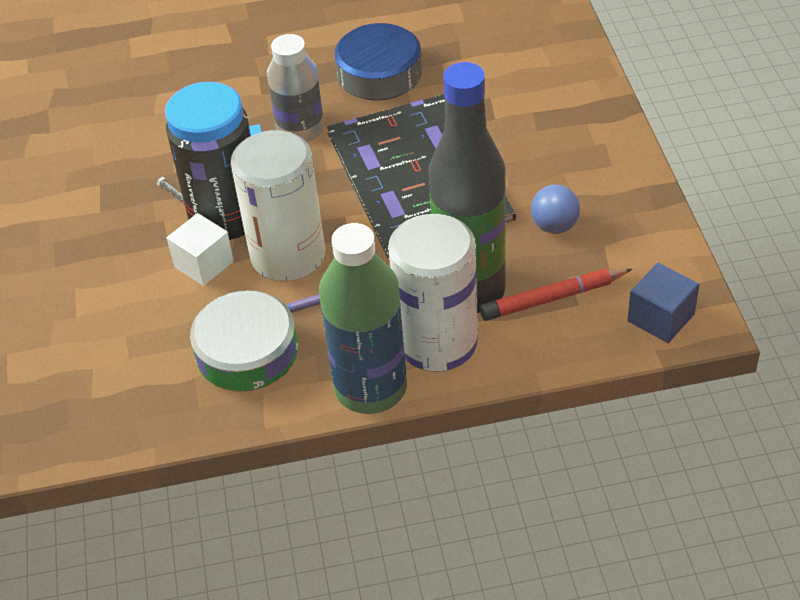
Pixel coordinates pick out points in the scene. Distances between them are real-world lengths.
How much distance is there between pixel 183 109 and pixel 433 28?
364 mm

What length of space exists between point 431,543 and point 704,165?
873 millimetres

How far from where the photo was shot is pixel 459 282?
1.030 meters

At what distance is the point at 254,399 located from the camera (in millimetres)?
1098

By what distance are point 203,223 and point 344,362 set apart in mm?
223

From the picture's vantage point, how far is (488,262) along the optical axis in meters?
1.103

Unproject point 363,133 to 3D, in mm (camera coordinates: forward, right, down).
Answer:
(1288, -34, -157)

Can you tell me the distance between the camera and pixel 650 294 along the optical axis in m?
1.094

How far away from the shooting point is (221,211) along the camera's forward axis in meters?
1.183

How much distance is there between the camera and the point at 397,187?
1.237 metres

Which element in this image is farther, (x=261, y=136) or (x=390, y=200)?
(x=390, y=200)

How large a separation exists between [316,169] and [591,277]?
11.41 inches

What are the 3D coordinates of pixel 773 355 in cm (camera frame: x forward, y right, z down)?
(205.6, 56.3, 8.4)

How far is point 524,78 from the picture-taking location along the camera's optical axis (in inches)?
52.83

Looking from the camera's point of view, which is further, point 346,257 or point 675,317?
point 675,317

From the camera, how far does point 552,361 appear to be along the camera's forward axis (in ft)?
3.628

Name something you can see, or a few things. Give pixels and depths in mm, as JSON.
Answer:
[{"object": "ball", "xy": [555, 209], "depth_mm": 1168}]

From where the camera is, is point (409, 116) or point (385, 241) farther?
point (409, 116)
